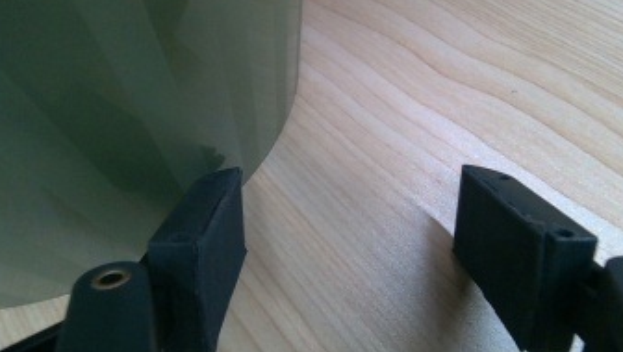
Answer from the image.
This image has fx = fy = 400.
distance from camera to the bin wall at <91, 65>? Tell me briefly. The range from the camera to the bin wall at <91, 65> is 0.059 meters.
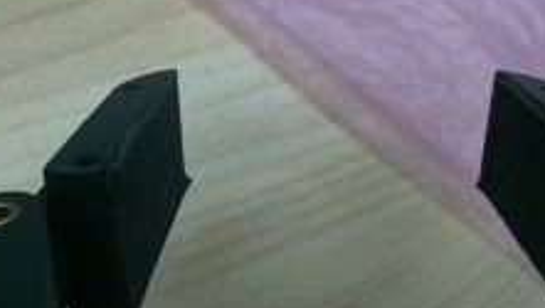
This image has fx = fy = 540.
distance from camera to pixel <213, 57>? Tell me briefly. The range from the camera to pixel <213, 57> is 0.141 meters.
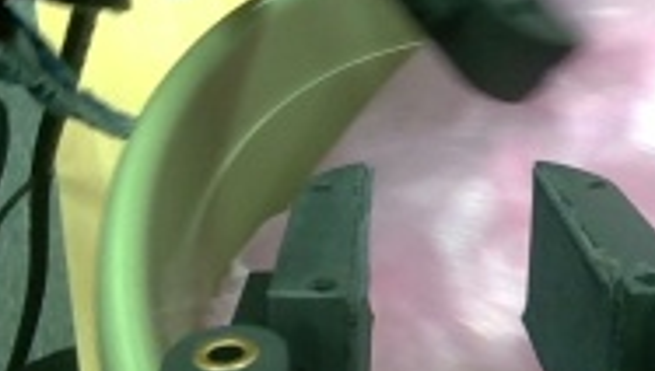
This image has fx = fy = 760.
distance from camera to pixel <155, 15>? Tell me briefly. The range from the camera to pixel <155, 15> is 0.510 meters.
